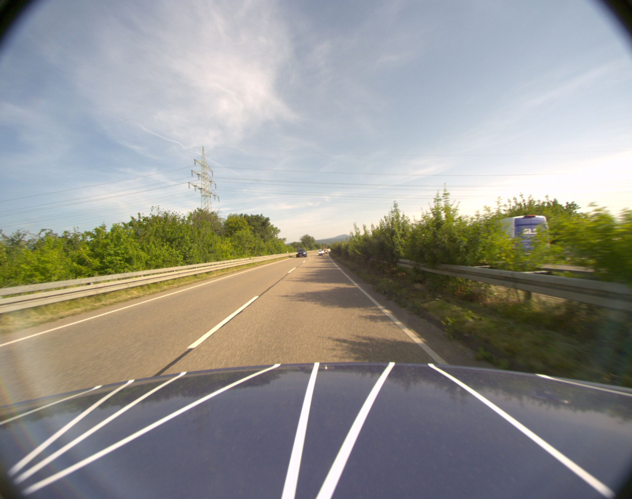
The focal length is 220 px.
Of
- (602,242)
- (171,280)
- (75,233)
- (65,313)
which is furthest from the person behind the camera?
(75,233)

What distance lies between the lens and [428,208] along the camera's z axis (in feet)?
20.4

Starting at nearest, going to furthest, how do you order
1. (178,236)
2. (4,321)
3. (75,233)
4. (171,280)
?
(4,321), (171,280), (178,236), (75,233)

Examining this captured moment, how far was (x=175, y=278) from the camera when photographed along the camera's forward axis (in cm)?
1068

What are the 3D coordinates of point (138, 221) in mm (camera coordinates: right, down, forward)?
(-24552, -4147, 30499)

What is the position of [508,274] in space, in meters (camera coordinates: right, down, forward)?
(3.76, 0.44, 4.36)

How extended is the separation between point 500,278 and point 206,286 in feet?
36.7

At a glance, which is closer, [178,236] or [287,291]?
[287,291]

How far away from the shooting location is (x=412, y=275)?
8.01 meters

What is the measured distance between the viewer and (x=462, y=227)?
603cm

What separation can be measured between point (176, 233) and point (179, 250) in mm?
1346

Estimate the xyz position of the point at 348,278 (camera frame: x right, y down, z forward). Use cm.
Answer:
(171, 144, 1229)

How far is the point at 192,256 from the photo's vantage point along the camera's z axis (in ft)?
57.3

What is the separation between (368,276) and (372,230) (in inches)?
147

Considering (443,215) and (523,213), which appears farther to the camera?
(523,213)

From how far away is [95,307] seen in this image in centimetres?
682

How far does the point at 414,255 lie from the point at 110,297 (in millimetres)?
10000

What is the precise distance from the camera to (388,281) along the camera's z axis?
30.5ft

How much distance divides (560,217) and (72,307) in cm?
1867

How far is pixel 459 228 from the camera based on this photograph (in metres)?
5.16

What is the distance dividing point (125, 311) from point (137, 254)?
7.67 metres

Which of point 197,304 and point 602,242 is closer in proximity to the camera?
point 602,242

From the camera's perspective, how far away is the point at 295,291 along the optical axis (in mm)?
9120
